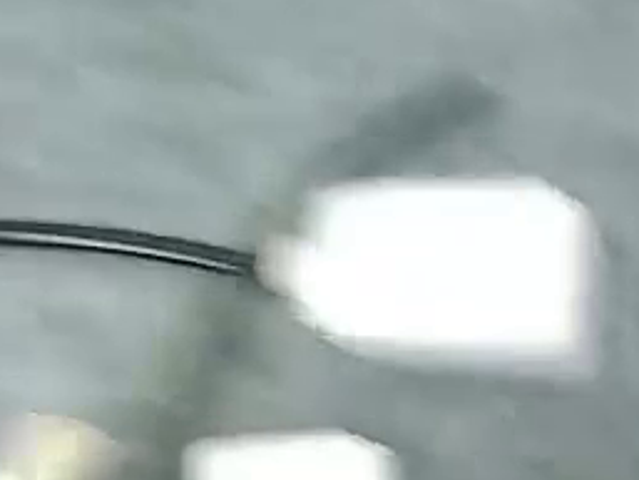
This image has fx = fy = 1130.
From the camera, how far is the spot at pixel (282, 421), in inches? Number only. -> 8.6
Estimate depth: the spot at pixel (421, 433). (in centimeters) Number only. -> 21.9
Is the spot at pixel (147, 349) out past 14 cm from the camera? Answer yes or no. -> Yes
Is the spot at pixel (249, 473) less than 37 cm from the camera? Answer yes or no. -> Yes
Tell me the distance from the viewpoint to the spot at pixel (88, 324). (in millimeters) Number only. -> 229
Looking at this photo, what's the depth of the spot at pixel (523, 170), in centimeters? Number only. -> 24.8
